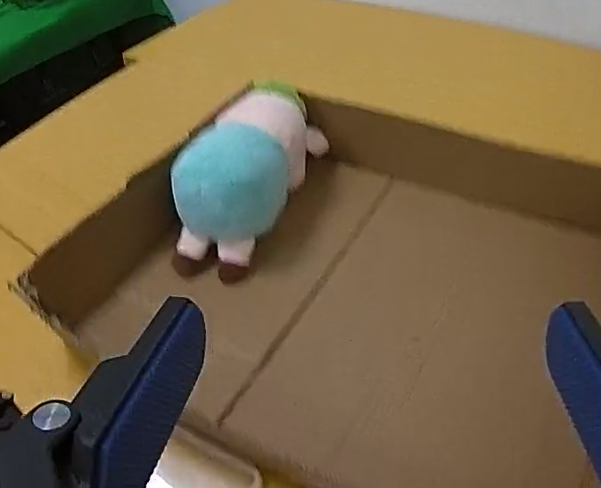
[request] Tell me which of the surface at x=399, y=480 and the surface at x=527, y=106 sits nearer to the lens.
[reply] the surface at x=399, y=480
[request] Assess if the surface at x=364, y=5 is at a larger distance from the camera than the teal plush @ x=228, y=189. Write 1 for yes and 0 for no.
[reply] 1
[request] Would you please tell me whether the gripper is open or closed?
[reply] The gripper is open.
[request] For this image, determine the depth of the surface at x=349, y=79. Give it in cm. No need to be exact.
[reply] 76 centimeters
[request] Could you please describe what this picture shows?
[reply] A plush toy with a round teal part, pink body and brown feet lies in the corner of a shallow cardboard box on a yellowish wooden table, with two dark blue gripper fingers in the foreground.
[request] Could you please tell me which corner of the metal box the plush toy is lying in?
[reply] The box is actually cardboard, and the toy is in its far left corner.
